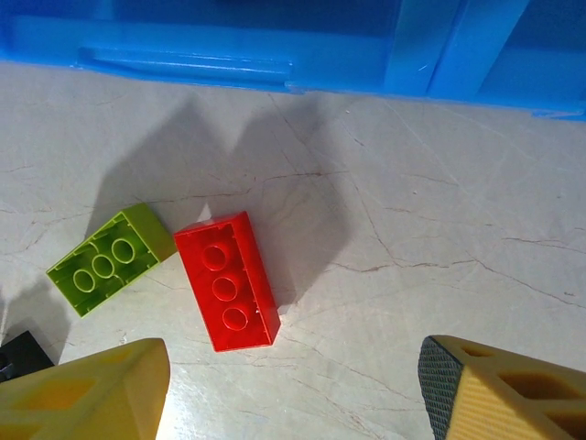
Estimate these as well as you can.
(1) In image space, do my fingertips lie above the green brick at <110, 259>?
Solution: No.
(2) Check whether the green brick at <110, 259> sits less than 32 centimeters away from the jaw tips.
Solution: Yes.
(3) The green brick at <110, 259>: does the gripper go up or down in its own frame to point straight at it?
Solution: Down.
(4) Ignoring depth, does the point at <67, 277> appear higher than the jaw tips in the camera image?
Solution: Yes.
